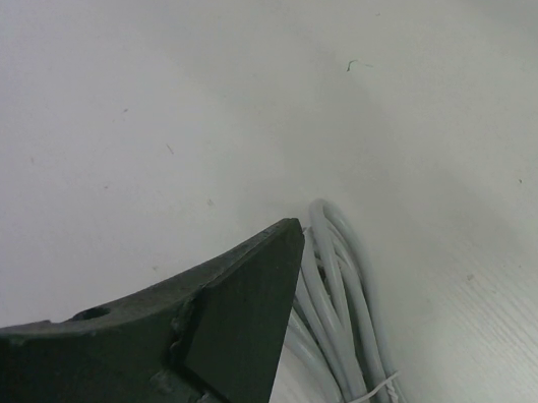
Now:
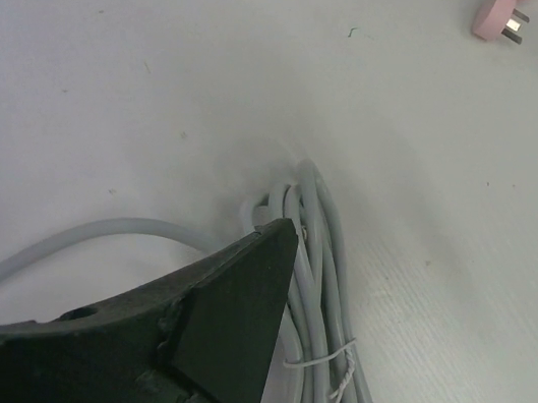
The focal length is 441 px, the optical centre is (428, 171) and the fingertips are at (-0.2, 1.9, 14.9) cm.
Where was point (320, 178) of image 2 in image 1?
[340, 214]
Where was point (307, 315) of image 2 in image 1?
[339, 356]
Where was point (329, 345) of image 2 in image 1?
[367, 384]
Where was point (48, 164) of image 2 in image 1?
[101, 255]
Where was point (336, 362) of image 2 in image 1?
[378, 398]
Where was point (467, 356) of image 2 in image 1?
[533, 371]
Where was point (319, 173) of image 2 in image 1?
[338, 209]
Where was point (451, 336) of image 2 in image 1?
[510, 351]
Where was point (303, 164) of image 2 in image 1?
[313, 204]
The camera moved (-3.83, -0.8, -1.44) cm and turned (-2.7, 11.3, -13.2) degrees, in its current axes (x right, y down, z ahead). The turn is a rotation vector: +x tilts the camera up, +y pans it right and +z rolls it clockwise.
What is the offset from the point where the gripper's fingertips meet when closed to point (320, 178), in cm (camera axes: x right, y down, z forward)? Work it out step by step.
Match in image 1: (340, 214)
Lens distortion: small
Without the rotation = (340, 214) rotated by (2.7, -11.3, 13.2) degrees = (240, 162)
Parallax in x = 240 - 320 = -80 px
Pixels from centre = 240 - 428 = -188 px
Depth = (focal length * move right - pixels from centre * move ahead) / parallax = (441 * (-3.83) - (-188) * (-1.44)) / (-80) = (-1689.03 - 270.72) / (-80) = -1959.75 / (-80) = 24.5 cm
Right of the camera = (x - centre x) * depth / focal length = (320 - 428) * 24.5 / 441 = -6.0 cm
Down from the camera = (y - centre y) * depth / focal length = (178 - 171) * 24.5 / 441 = 0.4 cm
From the fingertips = (right, down, depth) - fingertips = (-6.0, 0.4, 24.5) - (-0.2, 1.9, 14.9) = (-5.8, -1.5, 9.6) cm
Would closing now pinch that exact spot? no
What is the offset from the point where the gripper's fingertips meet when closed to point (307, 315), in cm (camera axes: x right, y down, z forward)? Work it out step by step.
Match in image 1: (339, 356)
Lens distortion: small
Without the rotation = (339, 356) rotated by (2.7, -11.3, 13.2) degrees = (206, 308)
Parallax in x = 206 - 307 = -101 px
Pixels from centre = 206 - 428 = -222 px
Depth = (focal length * move right - pixels from centre * move ahead) / parallax = (441 * (-3.83) - (-222) * (-1.44)) / (-101) = (-1689.03 - 319.68) / (-101) = -2008.71 / (-101) = 19.9 cm
Right of the camera = (x - centre x) * depth / focal length = (307 - 428) * 19.9 / 441 = -5.5 cm
Down from the camera = (y - centre y) * depth / focal length = (315 - 171) * 19.9 / 441 = 6.5 cm
From the fingertips = (right, down, depth) - fingertips = (-5.5, 6.5, 19.9) - (-0.2, 1.9, 14.9) = (-5.3, 4.6, 5.0) cm
Would closing now pinch that exact spot? no
